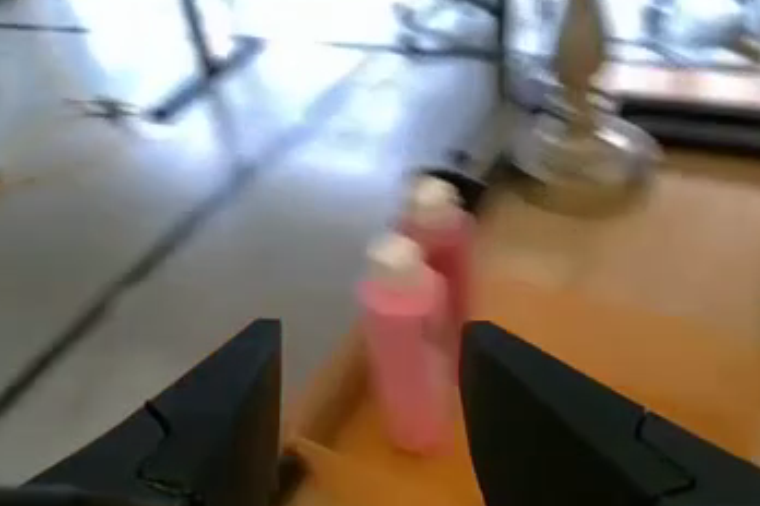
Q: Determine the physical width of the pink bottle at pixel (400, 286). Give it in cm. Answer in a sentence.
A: Side to side, the width of the pink bottle at pixel (400, 286) is about 4.5 cm.
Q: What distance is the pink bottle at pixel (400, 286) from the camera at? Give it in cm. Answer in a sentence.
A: The pink bottle at pixel (400, 286) appears at a camera distance of 41.0 cm.
